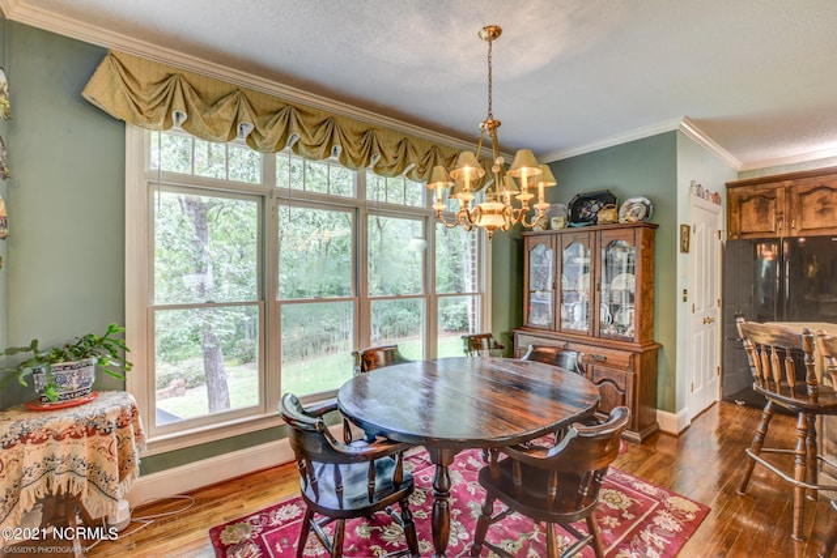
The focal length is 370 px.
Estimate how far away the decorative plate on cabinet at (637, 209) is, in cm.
333.6
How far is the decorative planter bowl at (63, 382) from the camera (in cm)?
180.6
